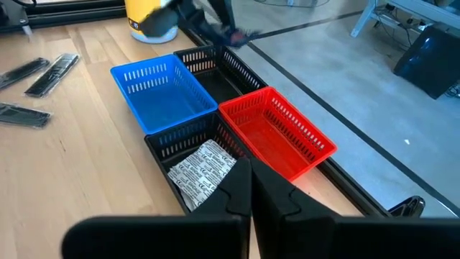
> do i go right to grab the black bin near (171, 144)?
no
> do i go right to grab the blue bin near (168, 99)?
no
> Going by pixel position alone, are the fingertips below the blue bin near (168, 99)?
Yes.
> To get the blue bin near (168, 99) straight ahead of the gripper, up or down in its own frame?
In gripper coordinates, pointing straight at the blue bin near (168, 99) requires the gripper to move down.
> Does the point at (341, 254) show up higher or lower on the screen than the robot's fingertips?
In the image, the point at (341, 254) appears lower than the robot's fingertips.
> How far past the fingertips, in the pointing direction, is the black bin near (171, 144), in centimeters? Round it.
21 centimeters from the fingertips.
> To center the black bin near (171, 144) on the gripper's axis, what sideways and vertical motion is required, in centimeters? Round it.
It's 9 centimeters left and 8 centimeters down in the gripper's frame.
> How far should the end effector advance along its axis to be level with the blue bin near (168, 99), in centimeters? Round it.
The blue bin near (168, 99): 31 centimeters.
